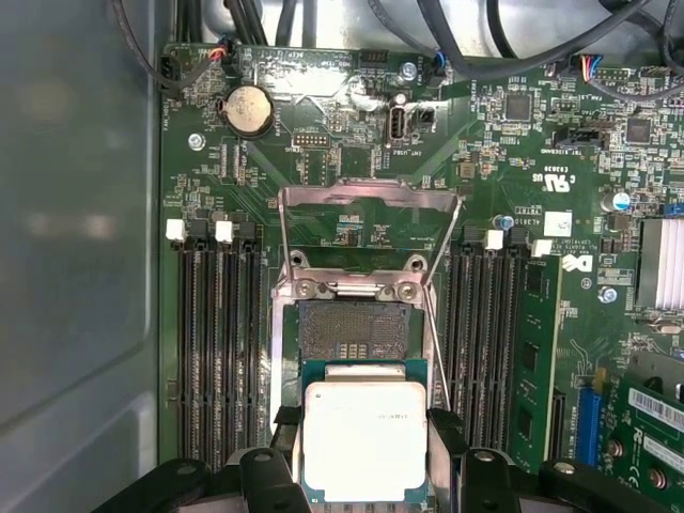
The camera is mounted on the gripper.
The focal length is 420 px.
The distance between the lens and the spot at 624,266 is twenty centimetres.
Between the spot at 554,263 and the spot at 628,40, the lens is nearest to the spot at 554,263.
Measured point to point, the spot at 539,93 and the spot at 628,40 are six centimetres apart.
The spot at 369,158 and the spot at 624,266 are thirteen centimetres apart.
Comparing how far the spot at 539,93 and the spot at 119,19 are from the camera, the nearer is the spot at 119,19.
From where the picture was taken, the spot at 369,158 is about nineteen centimetres away.
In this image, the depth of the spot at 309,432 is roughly fourteen centimetres.
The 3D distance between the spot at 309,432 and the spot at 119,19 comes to sixteen centimetres.
